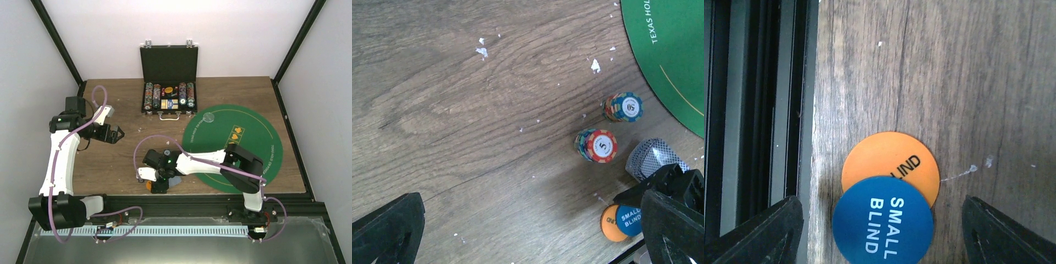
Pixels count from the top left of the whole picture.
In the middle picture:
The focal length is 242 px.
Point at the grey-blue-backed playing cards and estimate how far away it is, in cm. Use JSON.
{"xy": [651, 156], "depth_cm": 32.9}
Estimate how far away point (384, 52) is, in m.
0.282
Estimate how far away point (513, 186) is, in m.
0.303
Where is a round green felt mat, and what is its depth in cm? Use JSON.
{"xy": [688, 43], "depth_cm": 40.3}
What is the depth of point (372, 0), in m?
0.285
